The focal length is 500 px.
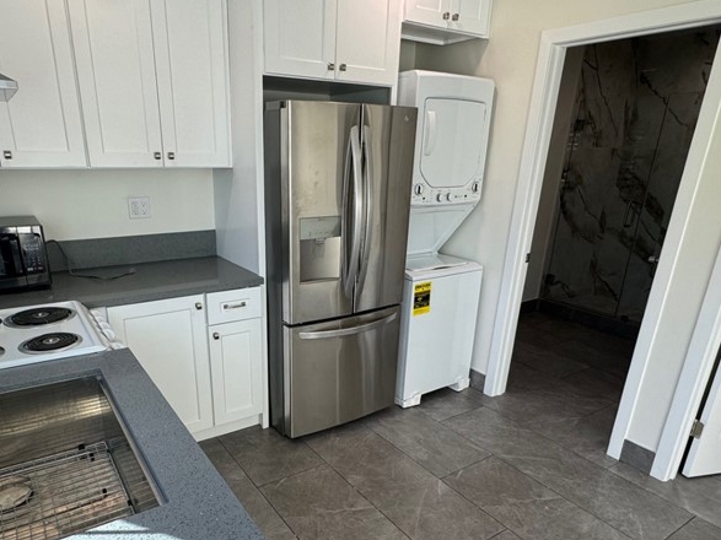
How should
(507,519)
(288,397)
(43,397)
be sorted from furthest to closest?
1. (288,397)
2. (507,519)
3. (43,397)

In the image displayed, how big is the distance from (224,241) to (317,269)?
730 millimetres

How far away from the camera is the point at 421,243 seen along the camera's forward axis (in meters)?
3.29

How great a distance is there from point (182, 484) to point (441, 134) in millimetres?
2389

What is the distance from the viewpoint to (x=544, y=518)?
215 centimetres

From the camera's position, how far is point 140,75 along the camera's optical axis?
7.59 feet

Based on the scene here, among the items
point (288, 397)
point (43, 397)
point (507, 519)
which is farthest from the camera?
point (288, 397)

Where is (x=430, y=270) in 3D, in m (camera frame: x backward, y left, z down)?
(-3.02, -0.39, 0.03)

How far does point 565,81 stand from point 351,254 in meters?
3.11

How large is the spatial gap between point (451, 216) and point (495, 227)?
275 millimetres

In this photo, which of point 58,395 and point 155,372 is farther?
point 155,372

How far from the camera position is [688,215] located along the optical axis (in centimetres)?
241

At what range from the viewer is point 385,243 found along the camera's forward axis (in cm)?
266

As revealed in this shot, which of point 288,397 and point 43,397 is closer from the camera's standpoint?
point 43,397

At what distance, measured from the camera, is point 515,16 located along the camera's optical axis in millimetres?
3035

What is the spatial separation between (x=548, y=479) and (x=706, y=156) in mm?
1585

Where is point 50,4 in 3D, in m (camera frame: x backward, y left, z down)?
(-2.08, 1.26, -1.05)

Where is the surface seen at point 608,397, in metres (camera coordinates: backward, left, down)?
(-3.37, -1.61, 0.86)

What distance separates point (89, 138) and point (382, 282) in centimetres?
156

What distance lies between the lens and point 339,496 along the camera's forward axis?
219 cm

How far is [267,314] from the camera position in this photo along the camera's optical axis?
2.61 meters

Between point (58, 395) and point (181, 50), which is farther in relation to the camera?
point (181, 50)

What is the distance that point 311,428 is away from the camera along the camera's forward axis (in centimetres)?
262
